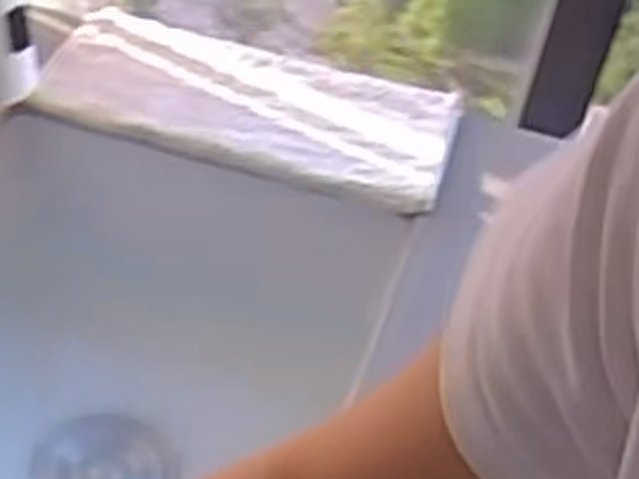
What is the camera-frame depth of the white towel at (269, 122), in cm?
91.5
